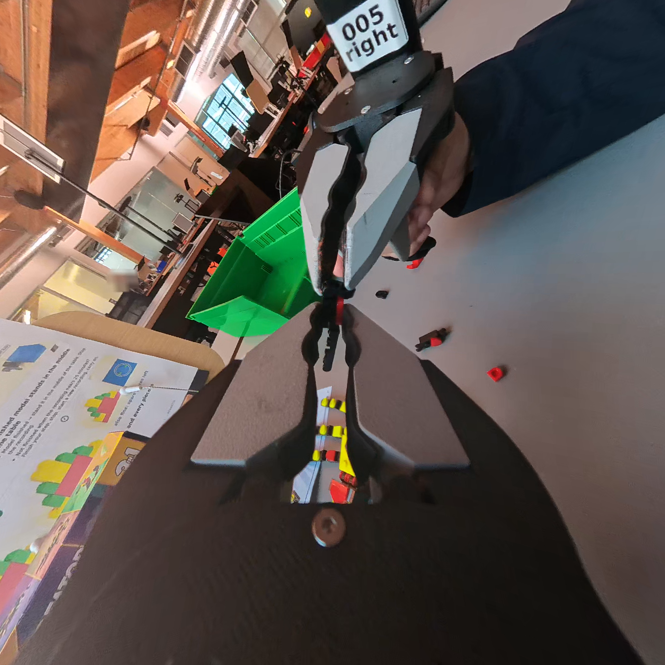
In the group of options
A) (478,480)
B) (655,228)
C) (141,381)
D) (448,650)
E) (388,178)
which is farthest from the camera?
(141,381)

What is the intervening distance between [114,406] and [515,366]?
399mm

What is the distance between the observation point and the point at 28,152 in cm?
171.9

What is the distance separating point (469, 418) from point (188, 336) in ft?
6.691

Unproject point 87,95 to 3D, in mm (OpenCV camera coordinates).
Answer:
(-3262, -3152, 3709)

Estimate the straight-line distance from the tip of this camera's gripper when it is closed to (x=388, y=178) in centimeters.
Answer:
6.6

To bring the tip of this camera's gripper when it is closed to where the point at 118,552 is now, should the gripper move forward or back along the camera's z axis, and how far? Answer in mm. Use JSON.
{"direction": "back", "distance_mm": 102}

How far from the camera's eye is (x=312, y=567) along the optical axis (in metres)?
0.045

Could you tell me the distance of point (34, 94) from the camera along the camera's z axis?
367.4 centimetres

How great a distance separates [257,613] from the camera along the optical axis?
0.133 feet

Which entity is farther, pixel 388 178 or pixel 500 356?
pixel 500 356

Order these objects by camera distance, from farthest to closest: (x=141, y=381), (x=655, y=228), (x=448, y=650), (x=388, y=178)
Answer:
(x=141, y=381)
(x=655, y=228)
(x=388, y=178)
(x=448, y=650)

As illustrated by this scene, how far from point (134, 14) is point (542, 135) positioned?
6.768 m

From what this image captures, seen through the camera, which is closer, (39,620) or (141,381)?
(39,620)

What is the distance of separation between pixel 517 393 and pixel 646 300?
0.263 ft

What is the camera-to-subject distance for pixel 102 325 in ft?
1.188

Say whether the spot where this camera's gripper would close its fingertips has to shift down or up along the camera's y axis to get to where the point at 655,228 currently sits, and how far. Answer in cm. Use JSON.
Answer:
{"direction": "up", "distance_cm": 4.6}

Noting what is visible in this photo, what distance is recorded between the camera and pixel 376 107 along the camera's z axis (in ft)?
0.510

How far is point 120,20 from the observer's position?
120.88 inches

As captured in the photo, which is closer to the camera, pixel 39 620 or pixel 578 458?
pixel 578 458

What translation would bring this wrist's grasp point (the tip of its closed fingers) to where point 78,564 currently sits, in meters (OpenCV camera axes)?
(-0.044, 0.055, -0.103)

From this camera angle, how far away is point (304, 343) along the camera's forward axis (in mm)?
102

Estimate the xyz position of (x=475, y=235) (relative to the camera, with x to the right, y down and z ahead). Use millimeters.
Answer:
(133, -90, 260)

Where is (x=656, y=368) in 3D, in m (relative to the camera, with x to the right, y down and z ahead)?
(0.156, 0.017, 0.134)

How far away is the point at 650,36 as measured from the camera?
0.169 m

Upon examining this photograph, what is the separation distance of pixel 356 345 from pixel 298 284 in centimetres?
27.9

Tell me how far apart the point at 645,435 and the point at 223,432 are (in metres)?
0.179
